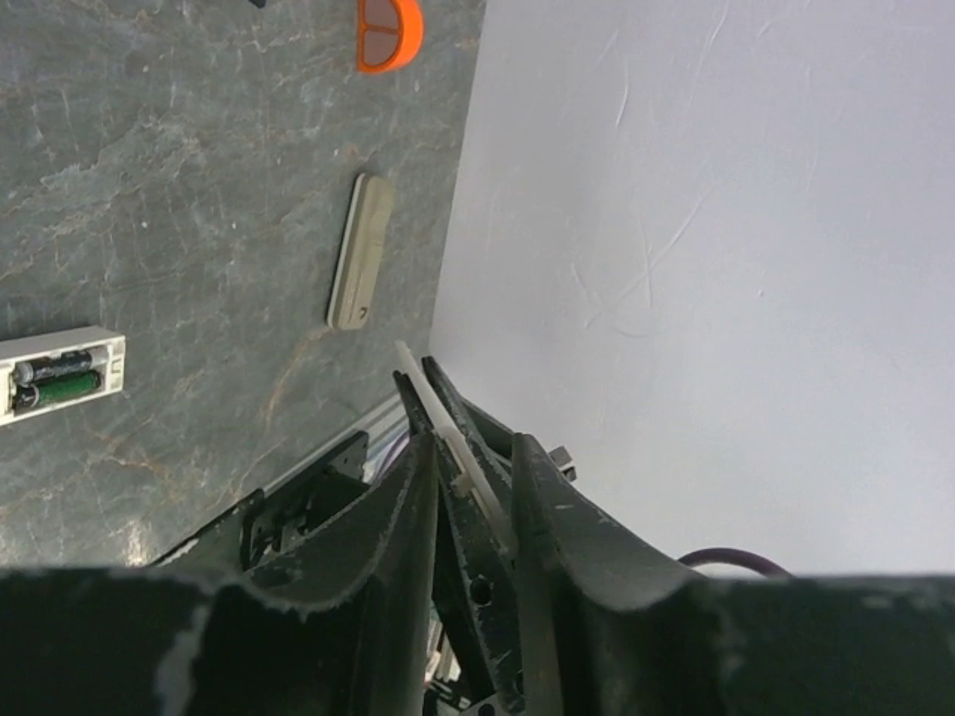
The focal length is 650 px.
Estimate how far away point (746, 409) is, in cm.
76.3
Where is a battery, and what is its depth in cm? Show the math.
Pixel: (33, 372)
Opposite edges: (14, 375), (106, 356)
Size in pixels = sqrt((106 - 14)**2 + (375 - 356)**2) = 94 px
Actual size ~ 4.0 cm
Distance = focal length * actual size / size in pixels = 650 * 4.0 / 94 = 27.7 cm
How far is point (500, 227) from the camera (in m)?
0.793
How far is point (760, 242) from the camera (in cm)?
70.9
